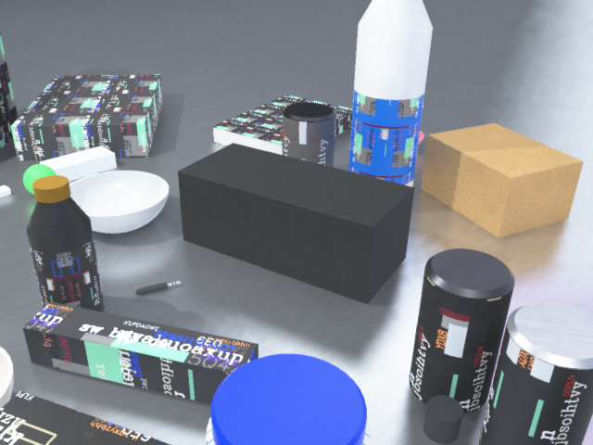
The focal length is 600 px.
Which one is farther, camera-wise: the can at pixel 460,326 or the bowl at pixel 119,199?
the bowl
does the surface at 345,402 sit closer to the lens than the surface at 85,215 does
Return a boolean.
true
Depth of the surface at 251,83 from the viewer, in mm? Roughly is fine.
roughly 1321 mm
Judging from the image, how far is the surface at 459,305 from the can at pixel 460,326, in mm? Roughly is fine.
roughly 19 mm
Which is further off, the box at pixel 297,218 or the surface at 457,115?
the surface at 457,115
